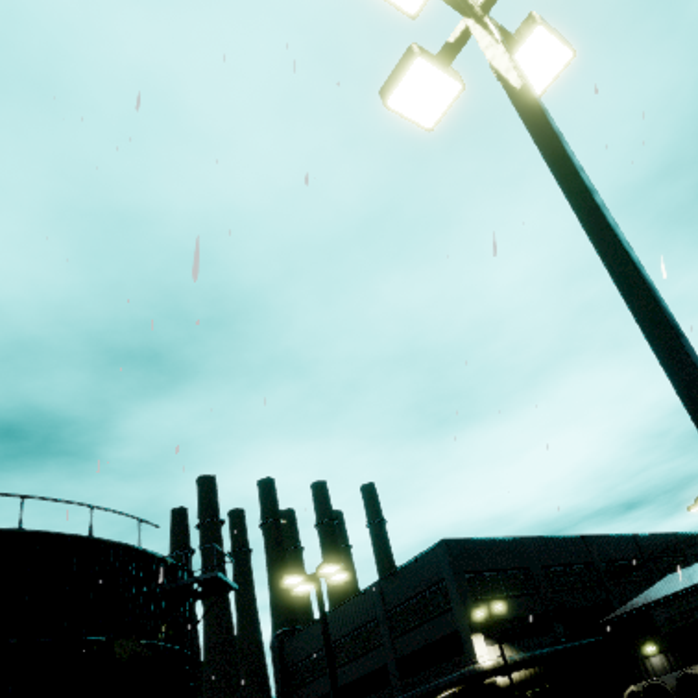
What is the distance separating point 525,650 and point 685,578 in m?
12.4

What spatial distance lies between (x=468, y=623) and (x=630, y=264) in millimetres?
36535

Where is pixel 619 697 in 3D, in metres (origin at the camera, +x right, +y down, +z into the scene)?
(19.19, 24.64, 38.19)

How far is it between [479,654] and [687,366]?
36.5 m

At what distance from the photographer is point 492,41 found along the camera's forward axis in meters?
5.51

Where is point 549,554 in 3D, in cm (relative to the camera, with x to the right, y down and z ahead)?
(1570, 1601, 4330)

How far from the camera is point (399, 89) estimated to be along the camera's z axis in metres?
6.37

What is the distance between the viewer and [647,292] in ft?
12.0

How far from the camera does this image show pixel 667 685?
26.7m

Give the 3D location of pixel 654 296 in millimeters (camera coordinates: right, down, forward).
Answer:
(2017, -345, 3649)

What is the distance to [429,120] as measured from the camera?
672 cm

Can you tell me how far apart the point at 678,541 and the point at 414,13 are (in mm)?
62937

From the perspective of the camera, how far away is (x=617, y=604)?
143ft

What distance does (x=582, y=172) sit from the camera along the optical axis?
443 centimetres

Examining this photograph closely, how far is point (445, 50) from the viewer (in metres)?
6.16

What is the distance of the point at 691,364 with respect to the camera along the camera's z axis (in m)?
3.32
